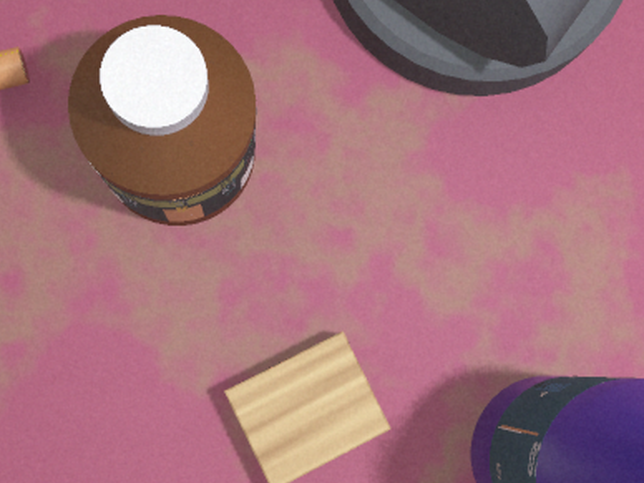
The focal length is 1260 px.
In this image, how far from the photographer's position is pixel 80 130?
40.2 cm

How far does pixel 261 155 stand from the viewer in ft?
1.638

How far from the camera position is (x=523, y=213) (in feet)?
1.650

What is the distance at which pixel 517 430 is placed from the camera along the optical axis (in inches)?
16.47

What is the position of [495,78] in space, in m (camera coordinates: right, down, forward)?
(0.066, -0.062, 0.475)

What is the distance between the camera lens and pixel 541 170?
1.657 ft

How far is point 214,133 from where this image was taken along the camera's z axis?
39.4 centimetres

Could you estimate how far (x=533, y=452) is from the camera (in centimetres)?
38.5

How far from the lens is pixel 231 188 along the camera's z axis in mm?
454

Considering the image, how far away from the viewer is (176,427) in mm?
488

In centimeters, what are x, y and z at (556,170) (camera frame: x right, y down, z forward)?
(9.5, -2.9, 50.5)

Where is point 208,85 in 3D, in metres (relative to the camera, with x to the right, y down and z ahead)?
(-0.034, -0.047, 0.382)

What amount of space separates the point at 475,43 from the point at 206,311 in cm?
14.6
